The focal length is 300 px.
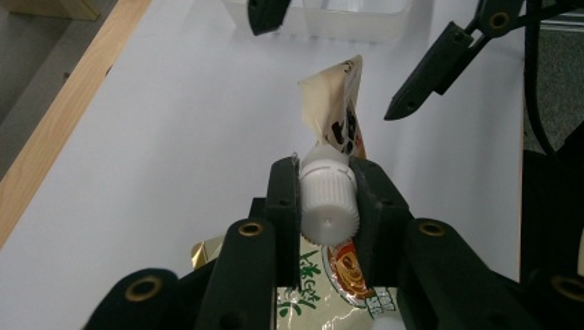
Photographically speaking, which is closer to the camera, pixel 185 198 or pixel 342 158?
pixel 342 158

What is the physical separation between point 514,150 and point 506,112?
42 mm

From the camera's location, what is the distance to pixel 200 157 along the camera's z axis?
330mm

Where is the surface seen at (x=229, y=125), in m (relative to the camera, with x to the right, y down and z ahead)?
(-0.071, -0.045, 0.339)

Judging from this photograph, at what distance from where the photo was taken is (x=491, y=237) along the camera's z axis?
25.3cm

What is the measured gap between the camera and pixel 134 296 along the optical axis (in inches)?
2.28

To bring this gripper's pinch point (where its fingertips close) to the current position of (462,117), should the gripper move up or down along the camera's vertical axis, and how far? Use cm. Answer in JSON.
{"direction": "up", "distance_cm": 5.5}

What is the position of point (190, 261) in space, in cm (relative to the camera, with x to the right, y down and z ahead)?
(-9.8, 9.3, 28.8)

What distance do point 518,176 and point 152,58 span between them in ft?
1.447

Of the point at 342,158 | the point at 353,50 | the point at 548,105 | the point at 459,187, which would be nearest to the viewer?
the point at 342,158

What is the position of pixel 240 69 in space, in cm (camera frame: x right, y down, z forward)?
(-6.3, -11.8, 36.7)

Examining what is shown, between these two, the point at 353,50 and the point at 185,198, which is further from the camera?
the point at 353,50

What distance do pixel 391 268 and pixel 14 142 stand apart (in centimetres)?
160.7

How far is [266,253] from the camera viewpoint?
0.066m

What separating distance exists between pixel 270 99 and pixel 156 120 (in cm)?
14.1

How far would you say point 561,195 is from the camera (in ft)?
1.041

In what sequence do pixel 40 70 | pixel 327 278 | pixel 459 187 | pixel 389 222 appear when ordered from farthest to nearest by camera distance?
pixel 40 70
pixel 459 187
pixel 327 278
pixel 389 222

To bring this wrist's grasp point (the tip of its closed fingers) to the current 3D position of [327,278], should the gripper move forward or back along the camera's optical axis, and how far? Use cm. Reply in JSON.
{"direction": "forward", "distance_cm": 13.3}

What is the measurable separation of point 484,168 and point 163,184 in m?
0.322

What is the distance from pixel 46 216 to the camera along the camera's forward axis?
334 millimetres

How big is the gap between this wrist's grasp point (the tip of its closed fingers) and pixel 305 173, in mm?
12

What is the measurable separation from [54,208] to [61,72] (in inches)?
51.65

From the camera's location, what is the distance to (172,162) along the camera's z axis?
33.3 centimetres

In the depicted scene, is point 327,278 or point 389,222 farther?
point 327,278

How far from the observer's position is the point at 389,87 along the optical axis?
1.061 ft

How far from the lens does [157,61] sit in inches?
15.57

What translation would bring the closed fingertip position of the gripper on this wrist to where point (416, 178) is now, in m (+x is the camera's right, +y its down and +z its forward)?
(0.108, 0.005, 0.168)
